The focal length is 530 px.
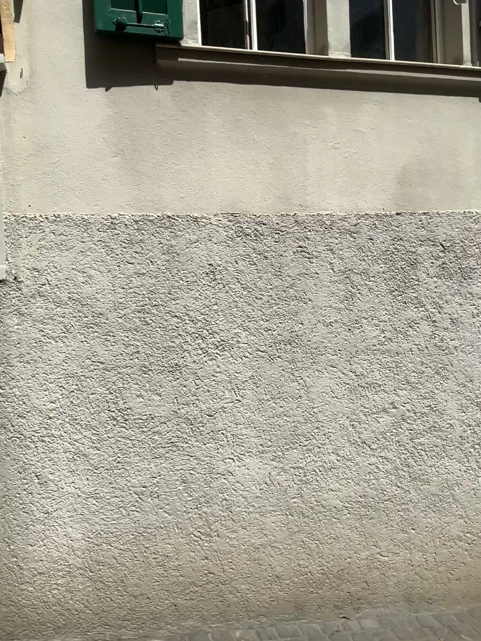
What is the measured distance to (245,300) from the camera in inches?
100

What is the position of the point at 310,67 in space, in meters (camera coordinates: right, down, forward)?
(0.33, -1.21, 2.59)

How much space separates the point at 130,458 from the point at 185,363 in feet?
1.62

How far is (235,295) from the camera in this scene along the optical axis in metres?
2.53

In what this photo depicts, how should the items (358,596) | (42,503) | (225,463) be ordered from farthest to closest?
(358,596), (225,463), (42,503)

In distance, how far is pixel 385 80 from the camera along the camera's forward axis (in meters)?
2.68

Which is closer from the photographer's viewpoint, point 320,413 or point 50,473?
point 50,473

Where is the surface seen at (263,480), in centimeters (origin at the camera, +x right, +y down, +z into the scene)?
(10, 79, 259)

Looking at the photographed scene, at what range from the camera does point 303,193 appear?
8.55 ft

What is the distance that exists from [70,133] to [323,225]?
4.07ft

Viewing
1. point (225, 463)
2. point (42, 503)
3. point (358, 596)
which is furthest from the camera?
point (358, 596)

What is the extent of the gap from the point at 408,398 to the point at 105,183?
72.4 inches

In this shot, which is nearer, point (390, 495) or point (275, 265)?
point (275, 265)

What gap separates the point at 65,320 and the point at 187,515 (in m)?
1.06

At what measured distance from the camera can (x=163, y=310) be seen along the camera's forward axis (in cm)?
244

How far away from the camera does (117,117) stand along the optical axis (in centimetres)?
237

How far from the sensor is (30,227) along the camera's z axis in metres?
2.29

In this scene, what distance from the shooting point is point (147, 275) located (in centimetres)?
242

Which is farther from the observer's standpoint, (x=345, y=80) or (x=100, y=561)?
(x=345, y=80)

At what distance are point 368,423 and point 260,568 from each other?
2.92 feet

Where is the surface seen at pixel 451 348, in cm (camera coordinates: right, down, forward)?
(111, 16, 285)

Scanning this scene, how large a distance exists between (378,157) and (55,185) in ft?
5.15

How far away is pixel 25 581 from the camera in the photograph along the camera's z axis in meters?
2.32
